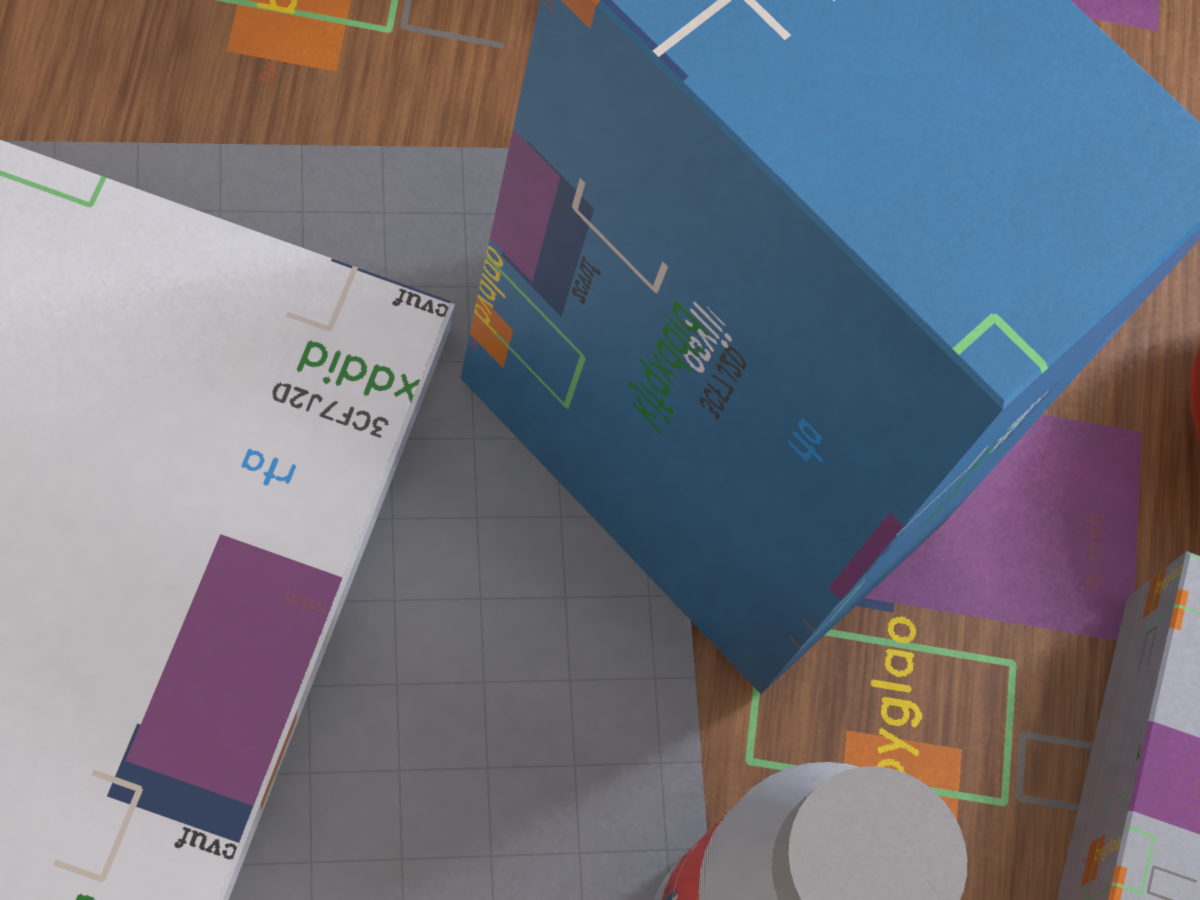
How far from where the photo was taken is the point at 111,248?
46.7cm

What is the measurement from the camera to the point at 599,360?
0.415 m

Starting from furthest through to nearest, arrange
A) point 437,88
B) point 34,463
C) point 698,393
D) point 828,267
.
point 437,88 → point 34,463 → point 698,393 → point 828,267

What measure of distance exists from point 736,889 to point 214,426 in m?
0.154

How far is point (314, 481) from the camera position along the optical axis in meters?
0.455

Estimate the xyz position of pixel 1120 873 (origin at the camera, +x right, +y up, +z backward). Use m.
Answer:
(0.103, -0.084, -0.430)

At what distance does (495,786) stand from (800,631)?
0.075m

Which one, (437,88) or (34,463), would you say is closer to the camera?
(34,463)

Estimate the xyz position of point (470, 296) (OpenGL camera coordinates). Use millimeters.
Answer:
(-29, 35, -491)

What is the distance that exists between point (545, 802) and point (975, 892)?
0.307 feet

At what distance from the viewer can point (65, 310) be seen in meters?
0.461

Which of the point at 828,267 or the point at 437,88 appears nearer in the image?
the point at 828,267

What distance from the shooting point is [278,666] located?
17.33 inches

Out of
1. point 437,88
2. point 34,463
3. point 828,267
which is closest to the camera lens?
point 828,267

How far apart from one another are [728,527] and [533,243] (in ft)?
0.220

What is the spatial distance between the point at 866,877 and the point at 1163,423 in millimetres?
191

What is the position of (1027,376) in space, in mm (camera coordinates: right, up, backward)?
(62, 11, -314)

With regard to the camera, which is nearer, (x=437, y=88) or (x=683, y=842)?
(x=683, y=842)

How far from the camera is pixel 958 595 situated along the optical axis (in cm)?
48.5

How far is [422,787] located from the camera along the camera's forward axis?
45.1 cm

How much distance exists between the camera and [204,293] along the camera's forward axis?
1.530 ft

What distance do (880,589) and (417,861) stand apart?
4.67 inches

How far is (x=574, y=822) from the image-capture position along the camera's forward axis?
1.484 ft
